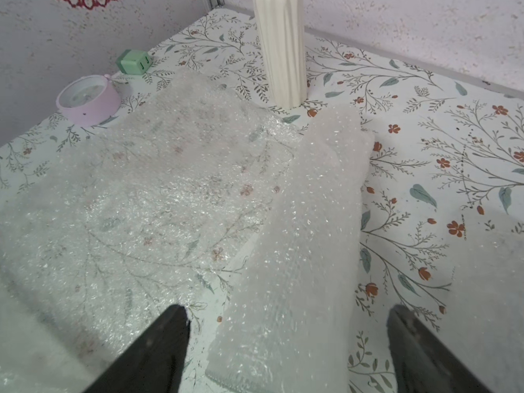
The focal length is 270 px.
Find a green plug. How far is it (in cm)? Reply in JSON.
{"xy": [133, 63], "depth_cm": 49.0}
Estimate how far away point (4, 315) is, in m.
0.278
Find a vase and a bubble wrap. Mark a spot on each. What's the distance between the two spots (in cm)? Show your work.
Vase: pixel (279, 9), depth ≈ 30.3 cm
Bubble wrap: pixel (281, 342), depth ≈ 16.9 cm
Offset in the image plane ≈ 27.4 cm
Depth offset = 30.3 - 16.9 = 13.4 cm
Distance = √(offset in the image plane² + depth offset²) = √(27.4² + 13.4²) = 30.5 cm
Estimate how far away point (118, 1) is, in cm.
53.2
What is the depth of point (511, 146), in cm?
33.1
